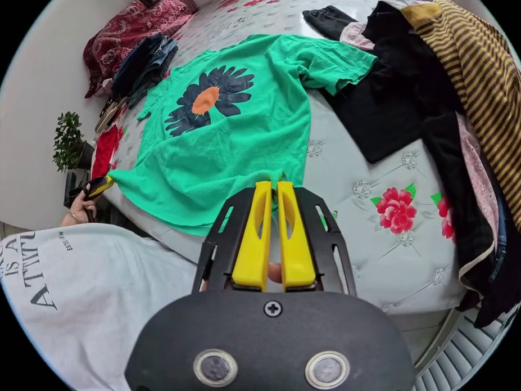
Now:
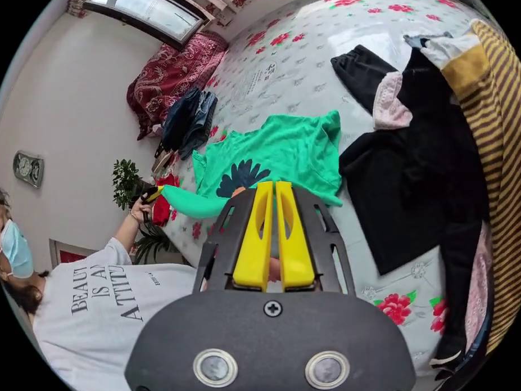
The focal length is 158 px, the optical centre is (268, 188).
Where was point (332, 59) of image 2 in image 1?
[304, 11]
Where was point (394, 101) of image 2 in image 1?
[359, 35]
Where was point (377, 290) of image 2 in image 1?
[371, 184]
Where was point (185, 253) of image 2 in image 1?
[122, 206]
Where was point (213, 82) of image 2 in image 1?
[175, 37]
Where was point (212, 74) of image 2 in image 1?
[176, 32]
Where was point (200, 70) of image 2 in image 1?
[164, 27]
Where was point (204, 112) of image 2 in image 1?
[164, 52]
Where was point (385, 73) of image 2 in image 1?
[351, 22]
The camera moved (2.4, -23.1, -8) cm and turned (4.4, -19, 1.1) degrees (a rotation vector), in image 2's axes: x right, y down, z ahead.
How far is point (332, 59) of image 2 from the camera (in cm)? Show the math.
In image 1: (304, 11)
Lens distortion: too large to triangulate
Depth ≈ 47.9 cm
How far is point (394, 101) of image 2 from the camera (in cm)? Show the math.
In image 1: (359, 35)
Lens distortion: too large to triangulate
Depth ≈ 31.4 cm
